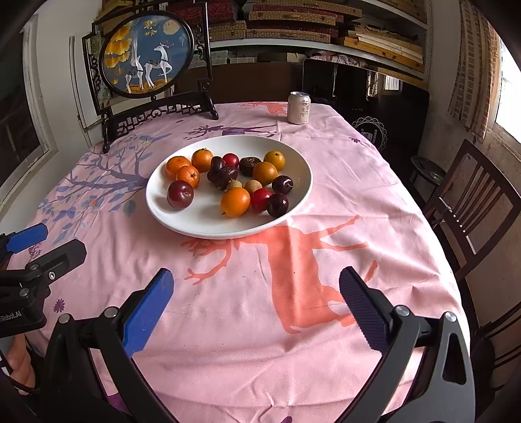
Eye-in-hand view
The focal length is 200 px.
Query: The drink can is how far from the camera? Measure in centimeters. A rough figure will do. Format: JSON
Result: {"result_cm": 49}
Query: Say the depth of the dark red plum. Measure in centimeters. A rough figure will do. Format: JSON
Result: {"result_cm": 26}
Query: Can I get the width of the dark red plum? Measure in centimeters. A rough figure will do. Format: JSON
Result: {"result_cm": 4}
